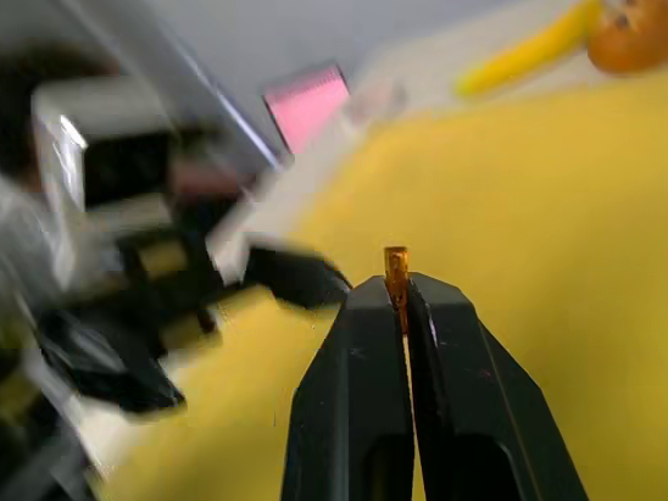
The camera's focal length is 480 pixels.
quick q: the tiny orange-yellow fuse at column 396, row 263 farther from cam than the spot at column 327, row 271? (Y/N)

N

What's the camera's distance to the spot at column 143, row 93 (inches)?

7.9

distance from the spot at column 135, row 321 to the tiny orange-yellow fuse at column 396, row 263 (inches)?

5.4

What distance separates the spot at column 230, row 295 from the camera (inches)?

8.7

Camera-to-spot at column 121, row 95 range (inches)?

7.7

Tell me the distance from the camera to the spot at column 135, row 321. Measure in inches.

7.8

